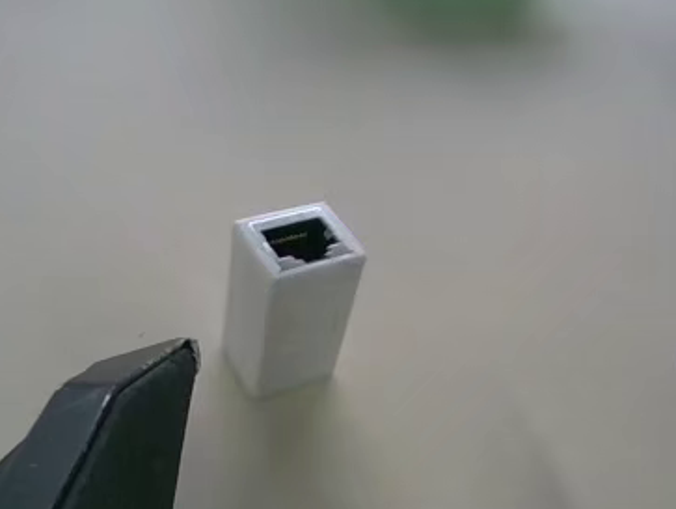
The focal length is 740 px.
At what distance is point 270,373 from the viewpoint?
0.463 ft

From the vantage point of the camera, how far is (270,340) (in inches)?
5.34

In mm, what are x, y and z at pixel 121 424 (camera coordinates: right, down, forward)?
(-22, 17, 74)

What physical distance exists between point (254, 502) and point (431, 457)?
0.035 meters

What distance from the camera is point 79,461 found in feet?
0.219

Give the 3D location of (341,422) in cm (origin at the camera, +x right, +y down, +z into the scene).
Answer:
(0.1, 3.3, 14.2)

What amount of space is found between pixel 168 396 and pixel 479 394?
8.1cm

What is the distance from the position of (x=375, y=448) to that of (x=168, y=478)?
58 millimetres

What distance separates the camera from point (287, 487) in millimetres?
130

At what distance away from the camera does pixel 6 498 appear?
2.47 inches

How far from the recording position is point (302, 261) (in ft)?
0.428

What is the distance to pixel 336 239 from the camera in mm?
137

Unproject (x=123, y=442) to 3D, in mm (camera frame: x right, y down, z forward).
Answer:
(-22, 19, 74)

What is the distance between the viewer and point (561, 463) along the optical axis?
14.2cm

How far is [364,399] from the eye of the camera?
0.481 feet
